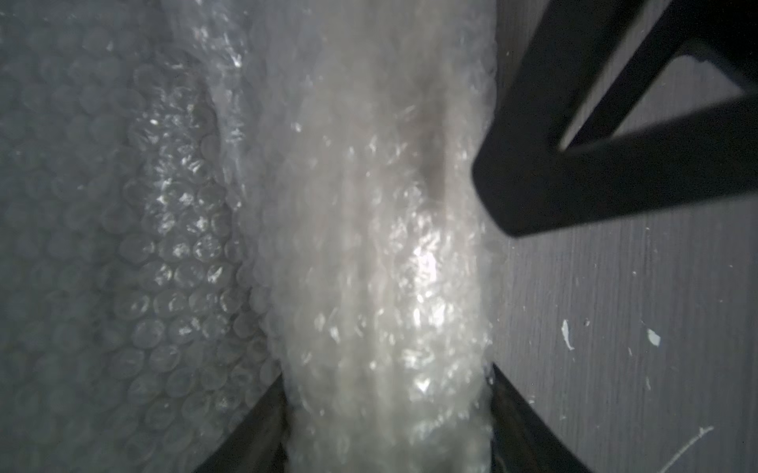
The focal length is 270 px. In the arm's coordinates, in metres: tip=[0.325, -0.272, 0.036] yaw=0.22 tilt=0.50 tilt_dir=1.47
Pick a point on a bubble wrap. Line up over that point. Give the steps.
Bubble wrap: at (138, 367)
Where the gripper would land: (375, 355)
Gap right in the picture ≈ -0.087 m
Gap up in the picture ≈ 0.004 m
Picture right, in the arm's axes = (cos(yaw), sin(yaw)) = (cos(0.22), sin(0.22)) = (0.976, 0.218)
Picture up, in the arm's axes = (-sin(yaw), cos(yaw)) = (-0.218, 0.976)
Move = gap right × picture right + gap up × picture up = -0.087 × (0.976, 0.218) + 0.004 × (-0.218, 0.976) = (-0.086, -0.015) m
Goal = tip + move = (0.325, -0.272) + (-0.086, -0.015) = (0.239, -0.287) m
Length of the move = √((-0.086)² + (-0.015)²) = 0.087 m
Lined up already (within 0.02 m)? 0.087 ≥ 0.02, so no
